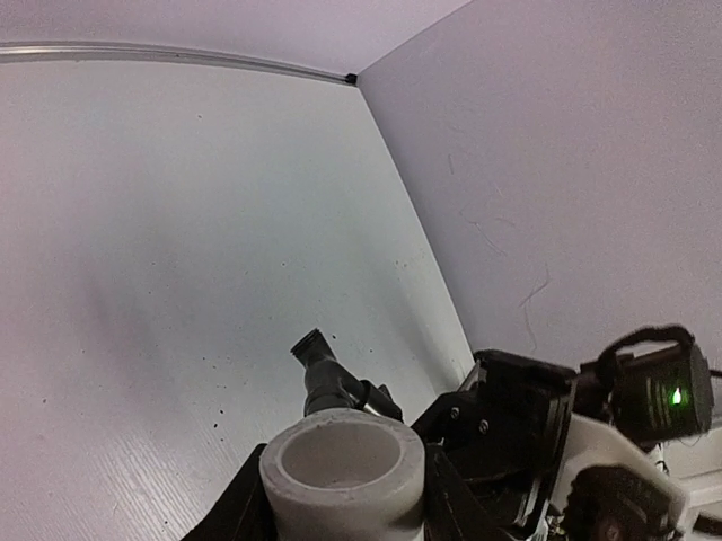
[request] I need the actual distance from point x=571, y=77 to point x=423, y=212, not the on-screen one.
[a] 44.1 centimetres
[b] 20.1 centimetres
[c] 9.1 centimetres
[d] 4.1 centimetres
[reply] a
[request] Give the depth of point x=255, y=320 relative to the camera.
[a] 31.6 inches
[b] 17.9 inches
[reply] b
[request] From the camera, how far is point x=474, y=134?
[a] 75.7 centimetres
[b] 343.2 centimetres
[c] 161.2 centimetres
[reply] a
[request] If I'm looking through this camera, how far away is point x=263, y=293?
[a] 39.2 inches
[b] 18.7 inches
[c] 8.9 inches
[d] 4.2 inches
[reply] b
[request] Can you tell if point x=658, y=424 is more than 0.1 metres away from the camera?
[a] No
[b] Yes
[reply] b
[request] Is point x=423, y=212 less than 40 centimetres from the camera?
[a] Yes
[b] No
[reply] b
